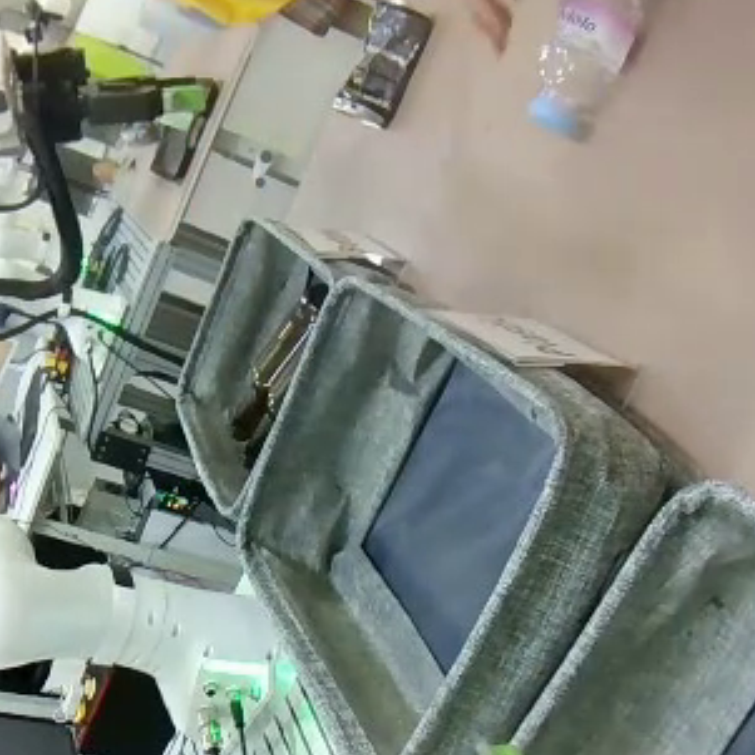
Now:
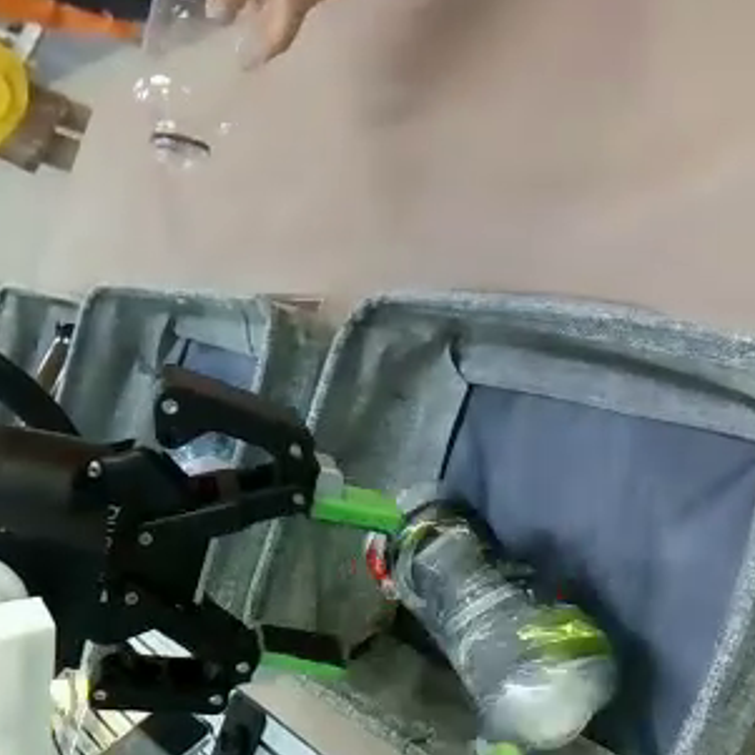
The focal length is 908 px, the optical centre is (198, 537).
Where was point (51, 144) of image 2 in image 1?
[343, 8]
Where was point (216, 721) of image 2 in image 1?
out of view
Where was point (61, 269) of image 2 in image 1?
[325, 196]
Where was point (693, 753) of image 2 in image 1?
out of view
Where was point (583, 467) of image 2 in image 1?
out of view
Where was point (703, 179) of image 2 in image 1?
out of view
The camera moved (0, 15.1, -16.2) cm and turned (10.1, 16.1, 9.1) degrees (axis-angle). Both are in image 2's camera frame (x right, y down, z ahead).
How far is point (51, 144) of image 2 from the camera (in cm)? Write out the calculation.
In image 1: (343, 8)
Lens distortion: too large to triangulate
Depth ≈ 248.9 cm
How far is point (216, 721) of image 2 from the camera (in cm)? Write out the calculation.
In image 1: out of view, so can't triangulate
Depth ≈ 91.1 cm
